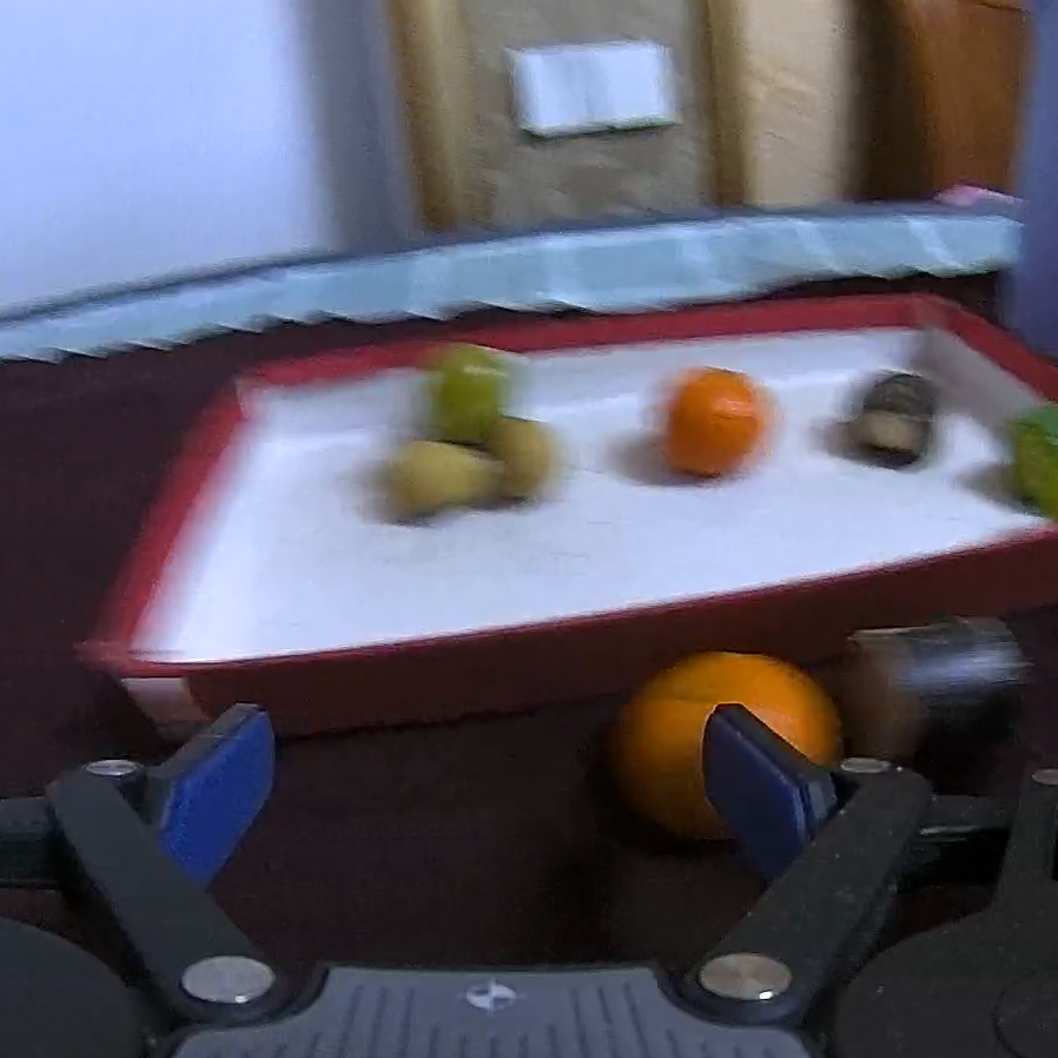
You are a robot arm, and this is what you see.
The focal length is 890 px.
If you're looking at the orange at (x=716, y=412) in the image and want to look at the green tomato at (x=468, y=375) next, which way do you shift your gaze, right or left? left
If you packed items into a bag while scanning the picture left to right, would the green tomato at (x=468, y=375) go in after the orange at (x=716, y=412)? no
